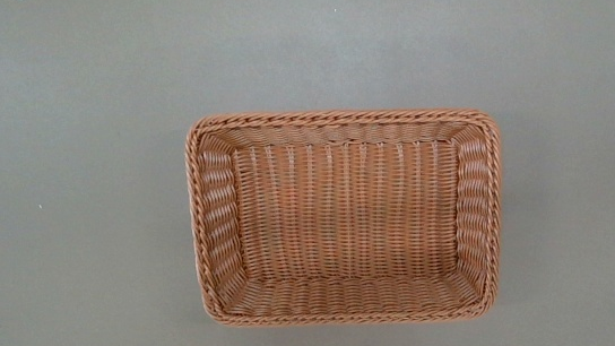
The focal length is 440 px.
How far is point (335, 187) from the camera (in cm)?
53.7
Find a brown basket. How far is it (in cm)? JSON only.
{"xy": [337, 216], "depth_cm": 54.3}
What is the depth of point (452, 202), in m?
0.544
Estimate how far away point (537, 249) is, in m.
0.554
